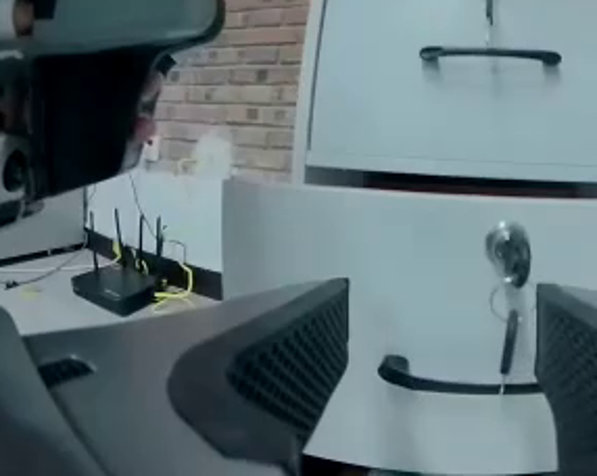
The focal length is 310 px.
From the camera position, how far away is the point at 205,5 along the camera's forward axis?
0.121m

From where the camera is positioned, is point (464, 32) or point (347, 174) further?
point (347, 174)

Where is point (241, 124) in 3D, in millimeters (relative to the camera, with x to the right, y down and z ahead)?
(-186, -325, 956)

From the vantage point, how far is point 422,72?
212 mm

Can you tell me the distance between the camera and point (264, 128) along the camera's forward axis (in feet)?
3.019

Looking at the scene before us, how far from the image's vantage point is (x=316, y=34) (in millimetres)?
247

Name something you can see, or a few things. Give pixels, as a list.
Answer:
- black handle (451, 387)
- key (508, 253)

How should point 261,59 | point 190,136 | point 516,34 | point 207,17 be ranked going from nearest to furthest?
point 207,17 < point 516,34 < point 261,59 < point 190,136

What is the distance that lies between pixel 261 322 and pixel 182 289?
42.84 inches

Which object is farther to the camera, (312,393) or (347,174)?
(347,174)

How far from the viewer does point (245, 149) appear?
38.01 inches

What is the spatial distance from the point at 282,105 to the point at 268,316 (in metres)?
0.879

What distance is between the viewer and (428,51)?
0.639 ft

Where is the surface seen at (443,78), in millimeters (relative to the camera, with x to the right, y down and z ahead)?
(107, -123, 205)

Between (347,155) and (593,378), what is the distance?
232 mm

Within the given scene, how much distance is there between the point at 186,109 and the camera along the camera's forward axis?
1.051 meters

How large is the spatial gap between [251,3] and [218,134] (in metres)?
0.423

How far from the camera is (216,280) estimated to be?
104.8cm
